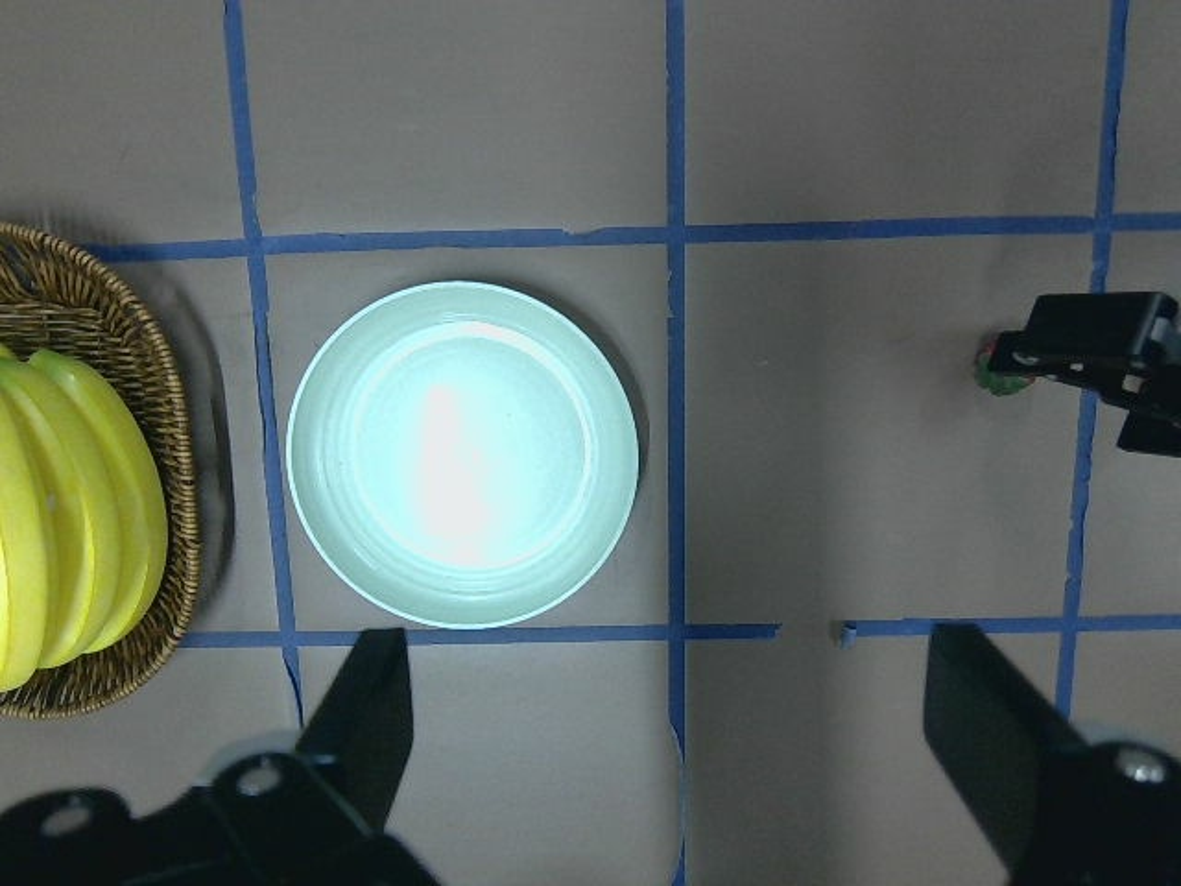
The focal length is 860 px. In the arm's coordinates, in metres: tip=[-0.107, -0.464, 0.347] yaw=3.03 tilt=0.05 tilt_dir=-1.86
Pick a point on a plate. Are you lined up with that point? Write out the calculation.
Plate: at (465, 447)
Spot straight below the gripper: (633, 419)
Error right in the image ≈ -0.097 m
Error up in the image ≈ -0.016 m
Image right, in the arm's axes = (cos(yaw), sin(yaw)) = (cos(3.03), sin(3.03)) = (-0.994, 0.111)
Image up, in the arm's axes = (-sin(yaw), cos(yaw)) = (-0.111, -0.994)
Move = error right × image right + error up × image up = -0.097 × (-0.994, 0.111) + (-0.016) × (-0.111, -0.994) = (0.098, 0.005) m
New position = tip + move = (-0.107, -0.464) + (0.098, 0.005) = (-0.009, -0.459) m
Length of the move = √(0.098² + 0.005²) = 0.098 m
Lined up (within 0.02 m)? 0.098 ≥ 0.02, so no
